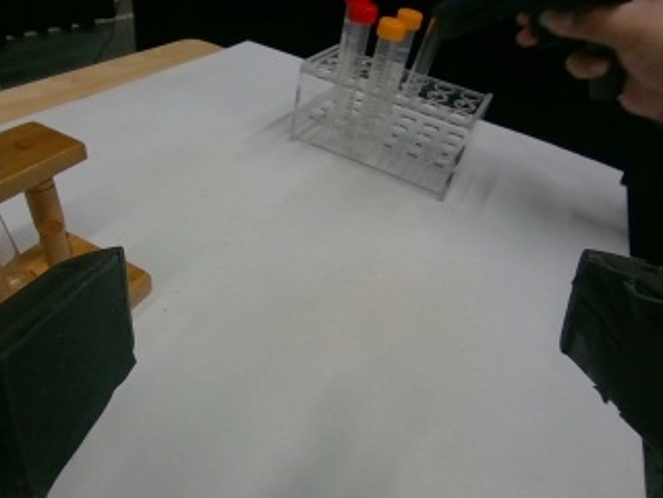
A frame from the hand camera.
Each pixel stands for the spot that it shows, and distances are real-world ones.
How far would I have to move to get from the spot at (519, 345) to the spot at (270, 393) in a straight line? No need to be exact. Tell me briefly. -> roughly 6 inches
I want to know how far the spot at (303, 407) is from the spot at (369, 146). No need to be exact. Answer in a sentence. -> It comes to 10 inches.
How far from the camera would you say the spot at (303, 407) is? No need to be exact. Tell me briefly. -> 9 inches or so.
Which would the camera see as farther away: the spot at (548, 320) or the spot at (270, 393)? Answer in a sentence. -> The spot at (548, 320) is more distant.
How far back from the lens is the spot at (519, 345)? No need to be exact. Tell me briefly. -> Approximately 11 inches.
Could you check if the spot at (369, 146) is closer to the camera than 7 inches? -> no
